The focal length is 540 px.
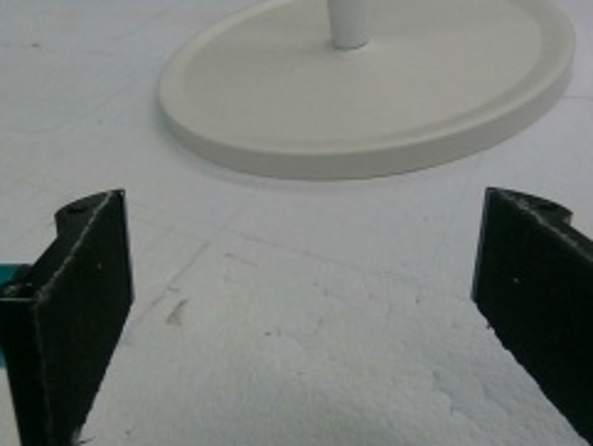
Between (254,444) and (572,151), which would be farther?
(572,151)

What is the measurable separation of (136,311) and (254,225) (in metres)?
0.052

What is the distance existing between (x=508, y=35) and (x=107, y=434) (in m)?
0.238

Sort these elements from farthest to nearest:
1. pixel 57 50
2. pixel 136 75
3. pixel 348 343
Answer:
1. pixel 57 50
2. pixel 136 75
3. pixel 348 343

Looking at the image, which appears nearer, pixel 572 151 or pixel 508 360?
pixel 508 360

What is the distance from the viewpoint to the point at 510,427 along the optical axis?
12.8 cm

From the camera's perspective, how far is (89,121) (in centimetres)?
27.9

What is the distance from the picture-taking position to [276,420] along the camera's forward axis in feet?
0.445

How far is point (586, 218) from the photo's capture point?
175 mm

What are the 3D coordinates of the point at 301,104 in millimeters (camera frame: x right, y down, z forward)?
(2, -52, 234)

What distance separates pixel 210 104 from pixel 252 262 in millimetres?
100

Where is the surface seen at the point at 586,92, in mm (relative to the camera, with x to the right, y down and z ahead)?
(119, -54, 229)

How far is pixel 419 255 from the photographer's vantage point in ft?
0.565

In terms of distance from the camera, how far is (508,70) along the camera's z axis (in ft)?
0.754

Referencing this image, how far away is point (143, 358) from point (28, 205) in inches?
4.41

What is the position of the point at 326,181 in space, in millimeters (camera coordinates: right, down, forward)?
(11, -16, 209)

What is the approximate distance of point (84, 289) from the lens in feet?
0.253

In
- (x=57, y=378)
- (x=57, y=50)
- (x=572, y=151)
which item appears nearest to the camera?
(x=57, y=378)

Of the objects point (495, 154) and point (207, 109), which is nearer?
point (495, 154)

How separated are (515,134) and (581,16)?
121 mm

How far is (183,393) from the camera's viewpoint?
0.474ft

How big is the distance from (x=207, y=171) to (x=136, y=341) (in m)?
0.089

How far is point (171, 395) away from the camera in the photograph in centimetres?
14.4
